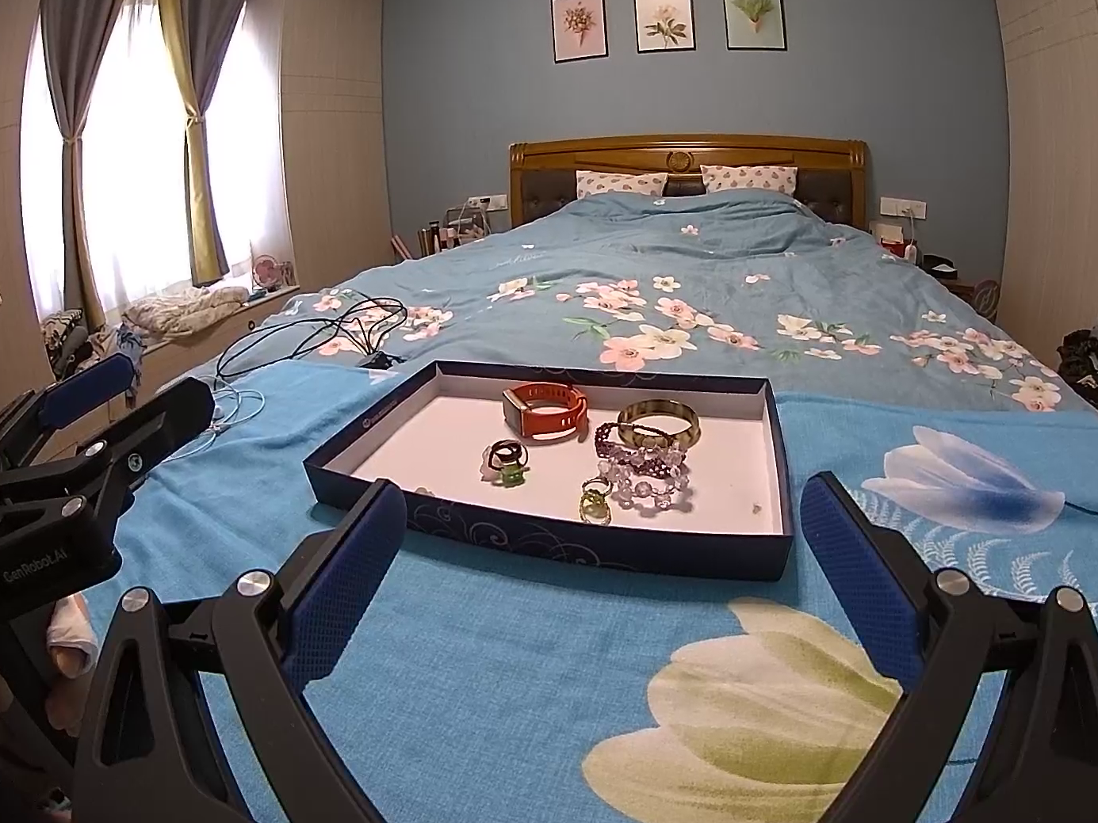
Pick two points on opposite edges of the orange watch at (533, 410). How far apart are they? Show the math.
Real span ≈ 6.4 cm
Opposite edges: (503, 410), (587, 410)
Span in the image = 587 - 503 = 84 px
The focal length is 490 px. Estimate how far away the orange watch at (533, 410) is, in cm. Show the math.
Distance = focal length × real span / span in the image = 490 × 6.4 / 84 = 37.3 cm
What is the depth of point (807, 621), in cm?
18.8
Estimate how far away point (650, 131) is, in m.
2.245
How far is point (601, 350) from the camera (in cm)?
65.2
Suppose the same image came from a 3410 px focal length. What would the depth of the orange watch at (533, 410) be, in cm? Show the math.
Distance = focal length × real span / span in the image = 3410 × 6.4 / 84 = 259.8 cm
